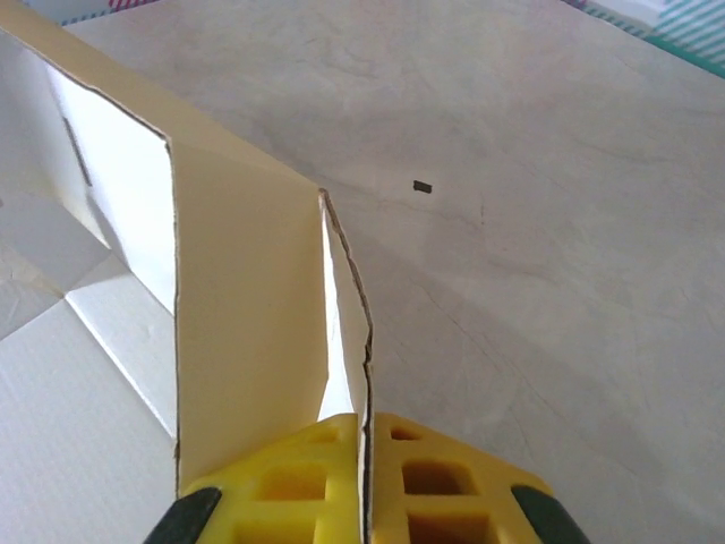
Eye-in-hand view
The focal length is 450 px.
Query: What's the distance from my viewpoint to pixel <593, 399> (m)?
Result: around 0.211 metres
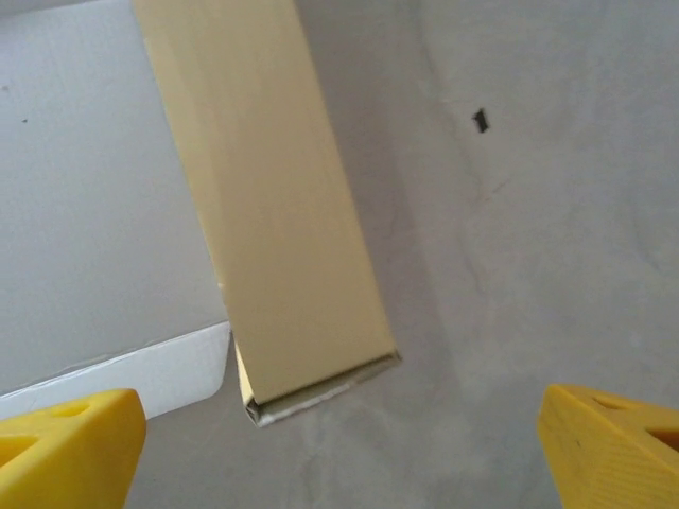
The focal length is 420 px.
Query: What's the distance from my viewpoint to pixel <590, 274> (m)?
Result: around 0.287 metres
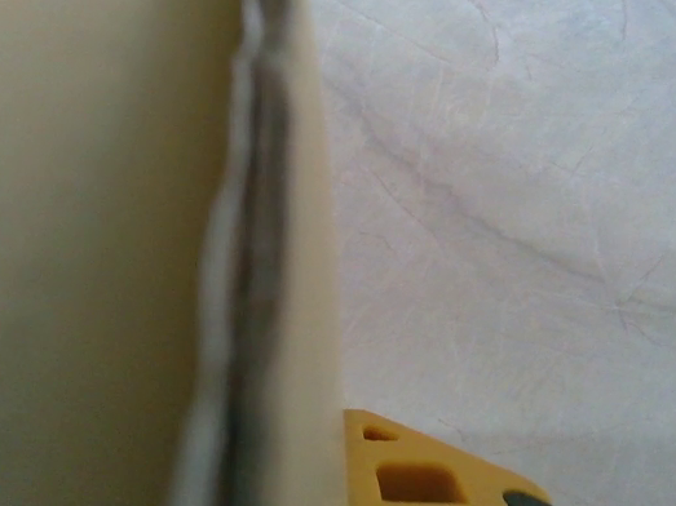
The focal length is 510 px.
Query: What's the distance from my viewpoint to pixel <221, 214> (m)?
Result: around 0.191 metres
